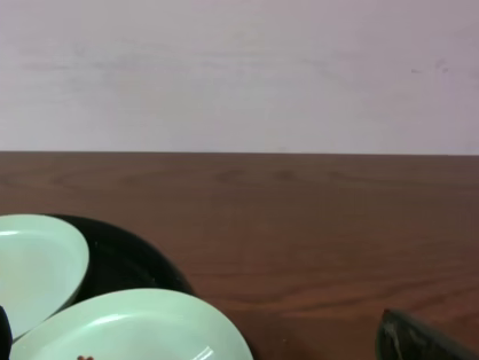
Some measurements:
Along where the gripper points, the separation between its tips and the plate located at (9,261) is 9.0in.
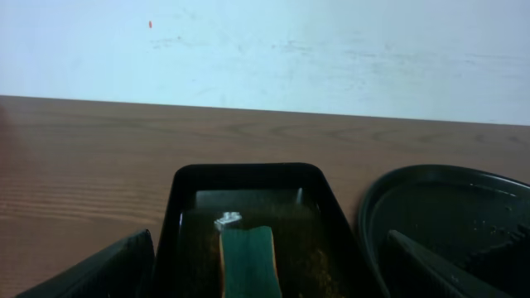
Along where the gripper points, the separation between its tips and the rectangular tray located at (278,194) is 9.1in.
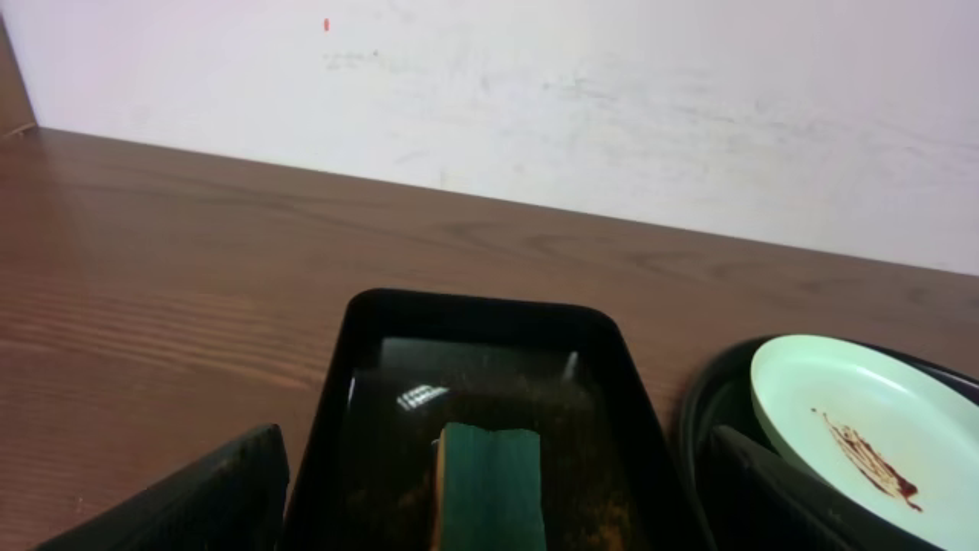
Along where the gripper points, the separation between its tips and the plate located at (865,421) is 7.9in.
